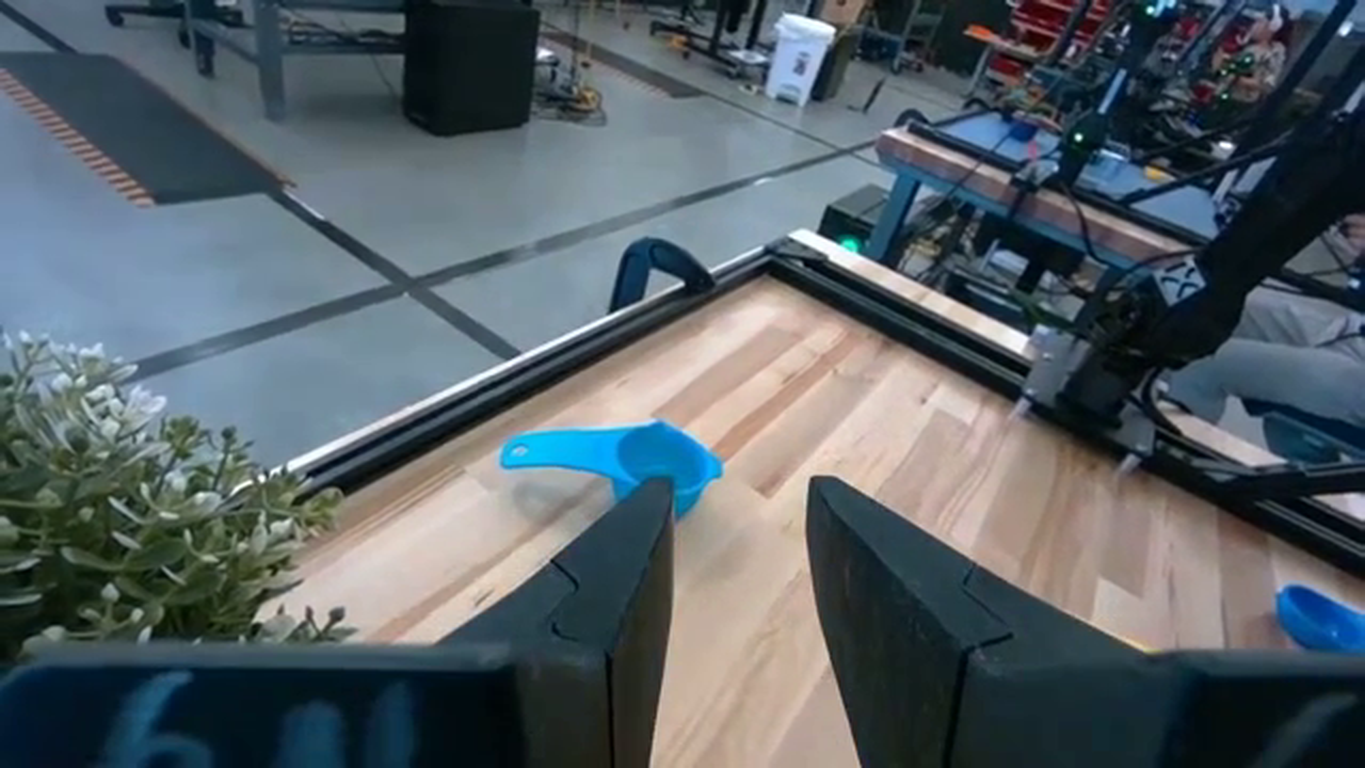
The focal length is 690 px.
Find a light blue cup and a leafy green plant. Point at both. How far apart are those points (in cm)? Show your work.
Light blue cup: at (632, 455), depth ≈ 45.4 cm
Leafy green plant: at (154, 532), depth ≈ 14.2 cm
Difference across the image ≈ 7.7 cm
Depth difference = 45.4 − 14.2 = 31.2 cm
Total distance = √(difference across the image² + depth difference²) = √(7.7² + 31.2²) = 32.1 cm
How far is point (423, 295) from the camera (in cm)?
214.9
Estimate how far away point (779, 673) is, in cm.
38.2
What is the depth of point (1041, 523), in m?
0.551
